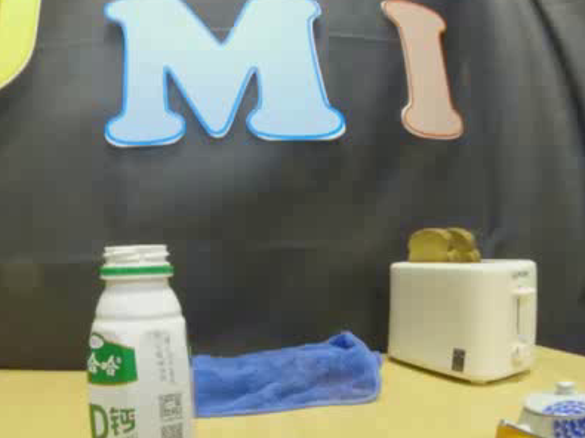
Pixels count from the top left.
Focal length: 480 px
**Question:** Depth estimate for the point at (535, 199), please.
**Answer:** I'd say 78.6 cm.

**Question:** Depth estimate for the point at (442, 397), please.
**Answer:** I'd say 50.9 cm.

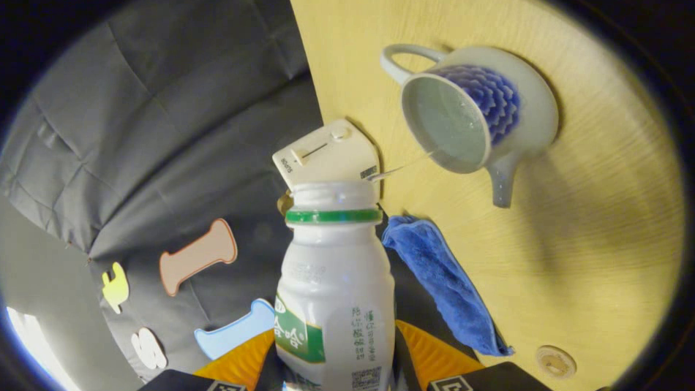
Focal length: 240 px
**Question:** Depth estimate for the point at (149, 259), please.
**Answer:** I'd say 54.1 cm.

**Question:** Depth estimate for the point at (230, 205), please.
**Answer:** I'd say 58.2 cm.

